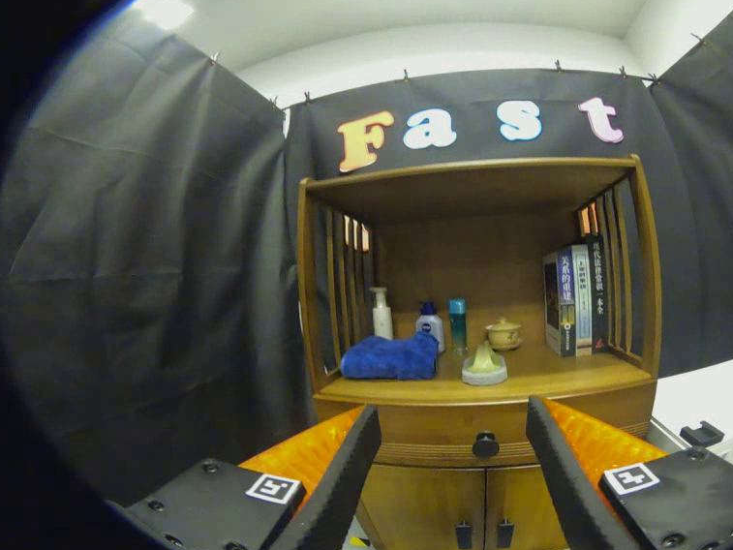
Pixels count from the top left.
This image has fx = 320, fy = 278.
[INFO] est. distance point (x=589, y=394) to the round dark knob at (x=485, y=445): 0.6 feet.
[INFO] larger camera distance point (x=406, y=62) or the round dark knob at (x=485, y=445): Point (x=406, y=62).
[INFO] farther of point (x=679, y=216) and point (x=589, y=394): Point (x=679, y=216).
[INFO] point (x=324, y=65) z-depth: 5.9 feet.
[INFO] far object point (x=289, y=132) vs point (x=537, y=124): Point (x=289, y=132).
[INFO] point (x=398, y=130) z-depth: 5.1 feet.
